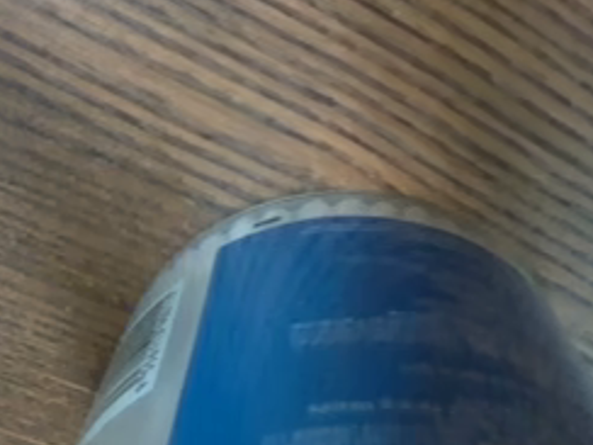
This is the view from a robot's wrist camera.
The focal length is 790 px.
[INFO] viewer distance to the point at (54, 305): 129 millimetres
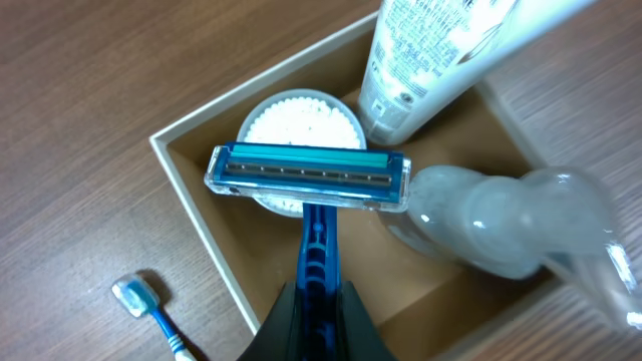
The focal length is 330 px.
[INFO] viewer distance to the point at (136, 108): 295 millimetres
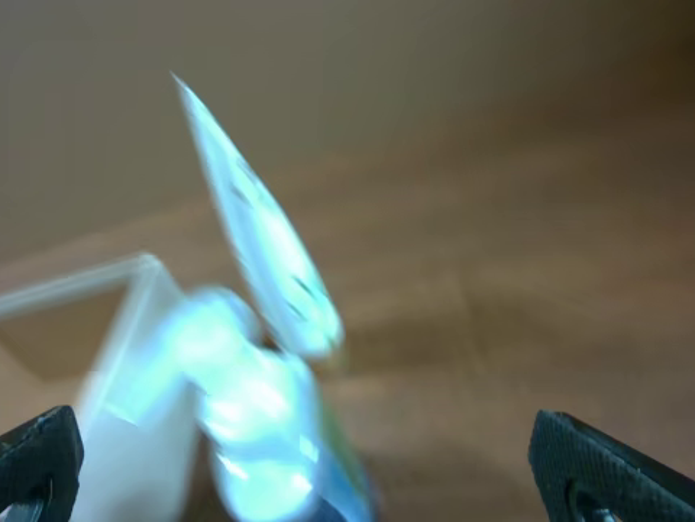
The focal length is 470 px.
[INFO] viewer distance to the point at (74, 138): 583 millimetres
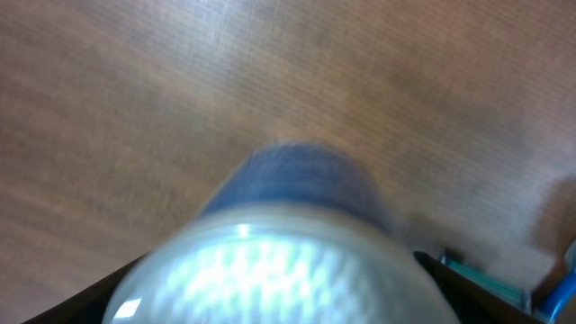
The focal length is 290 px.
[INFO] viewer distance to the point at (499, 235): 135 millimetres
